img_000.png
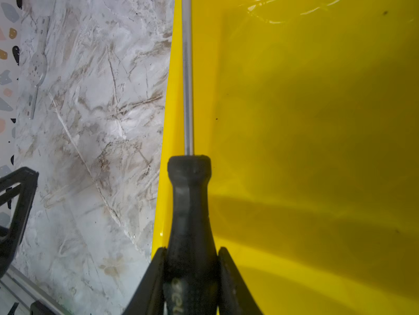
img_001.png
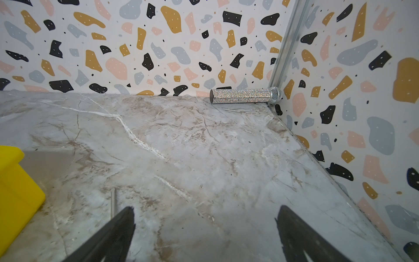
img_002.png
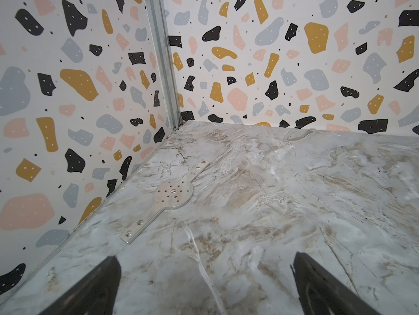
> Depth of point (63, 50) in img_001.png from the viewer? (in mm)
390 millimeters
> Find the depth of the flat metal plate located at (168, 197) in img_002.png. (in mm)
288 millimeters
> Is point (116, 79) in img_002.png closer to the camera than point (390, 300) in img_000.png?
no
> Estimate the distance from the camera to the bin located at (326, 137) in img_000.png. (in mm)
148 millimeters
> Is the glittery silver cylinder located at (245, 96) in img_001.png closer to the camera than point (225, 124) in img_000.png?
no
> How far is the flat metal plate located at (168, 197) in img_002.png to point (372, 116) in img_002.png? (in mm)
498 millimeters
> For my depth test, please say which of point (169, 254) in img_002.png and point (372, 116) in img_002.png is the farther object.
point (372, 116) in img_002.png
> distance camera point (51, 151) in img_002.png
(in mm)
276 millimeters
